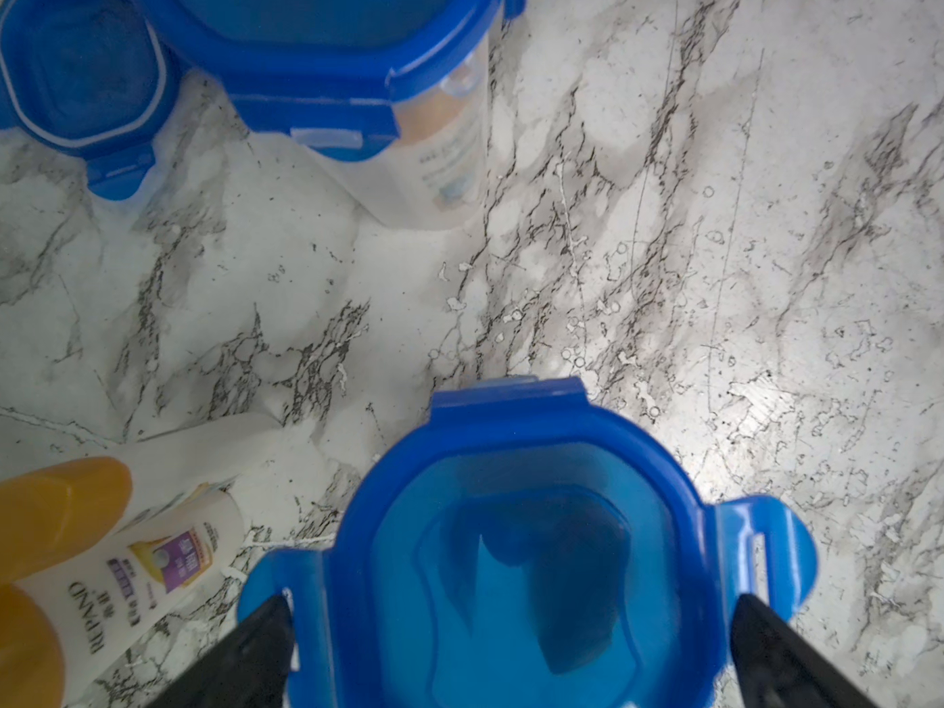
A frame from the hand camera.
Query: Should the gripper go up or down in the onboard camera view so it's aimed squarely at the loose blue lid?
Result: up
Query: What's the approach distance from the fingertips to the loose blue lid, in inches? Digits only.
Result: 7.4
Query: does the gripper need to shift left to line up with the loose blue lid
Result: Yep
